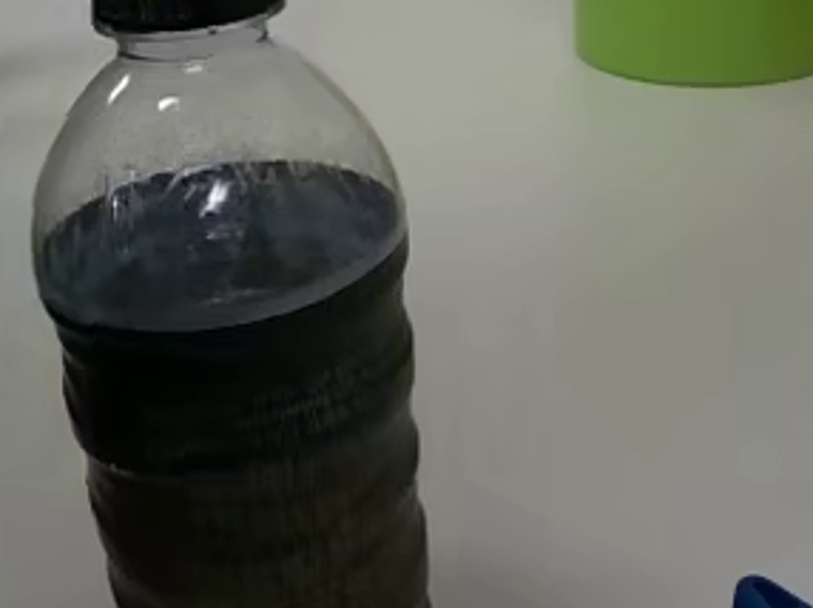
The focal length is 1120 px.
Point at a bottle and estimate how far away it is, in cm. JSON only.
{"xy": [220, 271], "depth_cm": 17.8}
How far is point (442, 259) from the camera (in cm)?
44.9
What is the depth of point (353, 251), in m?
0.187
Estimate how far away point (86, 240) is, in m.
0.184
